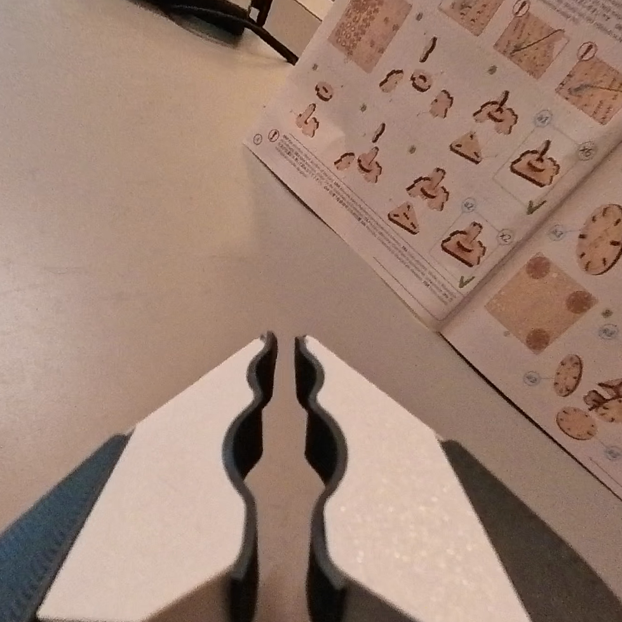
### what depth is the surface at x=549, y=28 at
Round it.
27 cm

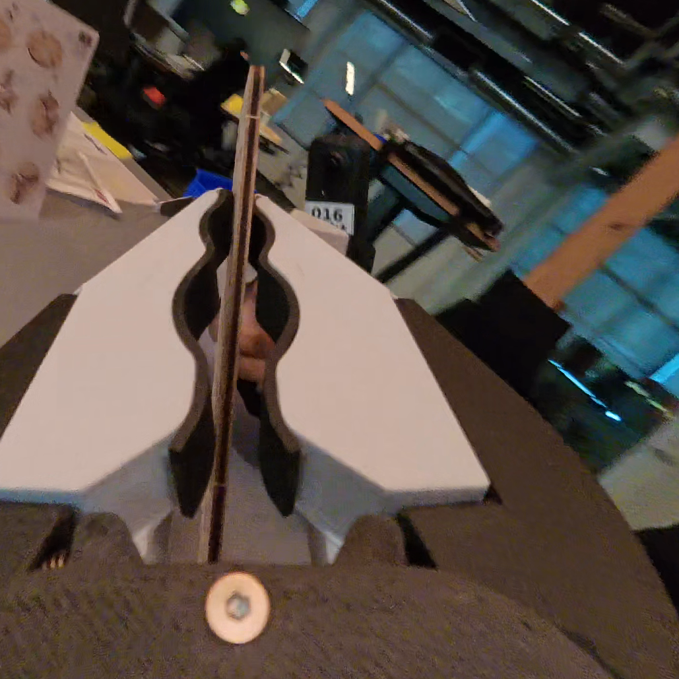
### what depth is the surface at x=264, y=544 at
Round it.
36 cm

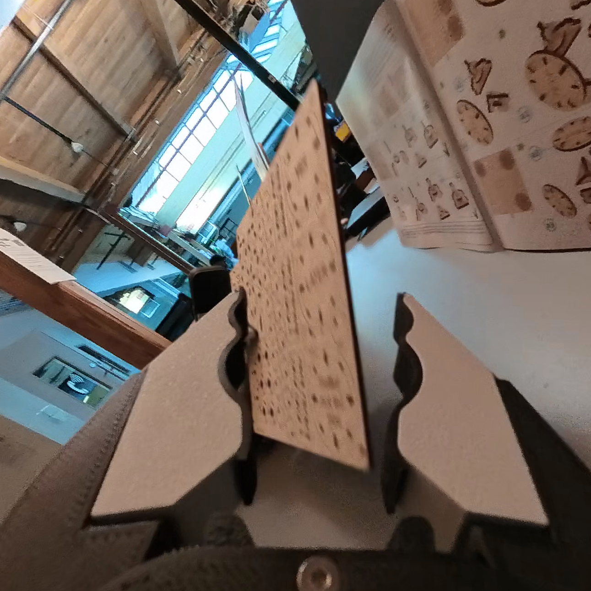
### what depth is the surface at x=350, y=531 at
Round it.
20 cm

